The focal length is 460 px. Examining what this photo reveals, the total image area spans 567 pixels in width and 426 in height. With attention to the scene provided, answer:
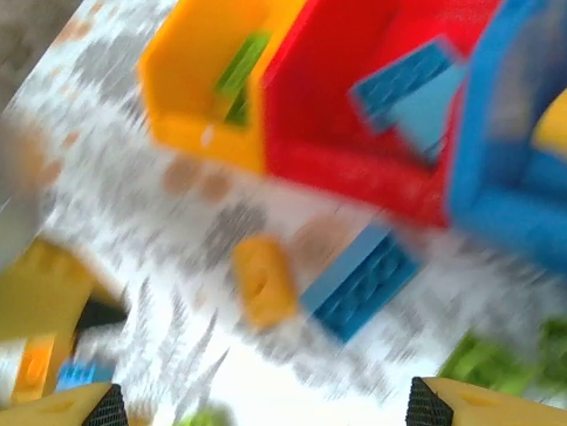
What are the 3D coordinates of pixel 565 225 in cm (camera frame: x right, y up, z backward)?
(11.5, -0.5, -19.0)

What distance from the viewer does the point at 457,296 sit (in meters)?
0.249

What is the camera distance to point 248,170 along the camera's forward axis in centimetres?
31.3

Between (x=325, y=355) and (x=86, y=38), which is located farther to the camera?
(x=86, y=38)

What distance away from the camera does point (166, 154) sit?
40.0cm

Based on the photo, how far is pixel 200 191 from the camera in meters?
0.362

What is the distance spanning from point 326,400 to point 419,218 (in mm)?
112

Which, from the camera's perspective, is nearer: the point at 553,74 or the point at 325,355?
the point at 553,74

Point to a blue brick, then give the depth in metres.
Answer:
(404, 81), 0.300 metres

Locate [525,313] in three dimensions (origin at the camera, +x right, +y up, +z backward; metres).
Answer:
(0.121, -0.050, -0.232)

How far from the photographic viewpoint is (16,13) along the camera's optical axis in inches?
24.27

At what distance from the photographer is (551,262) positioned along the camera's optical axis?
20.7 centimetres

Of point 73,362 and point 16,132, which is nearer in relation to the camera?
point 16,132

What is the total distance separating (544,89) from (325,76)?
12.9cm

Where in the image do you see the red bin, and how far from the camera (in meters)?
(375,17), 0.338 meters

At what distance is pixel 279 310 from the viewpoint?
265 mm

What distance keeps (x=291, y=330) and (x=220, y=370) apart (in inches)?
2.08

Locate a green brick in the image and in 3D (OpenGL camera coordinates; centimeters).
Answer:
(240, 63), at (-3.7, 12.7, -39.2)

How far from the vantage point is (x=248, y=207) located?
0.335m

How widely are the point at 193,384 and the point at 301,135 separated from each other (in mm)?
175
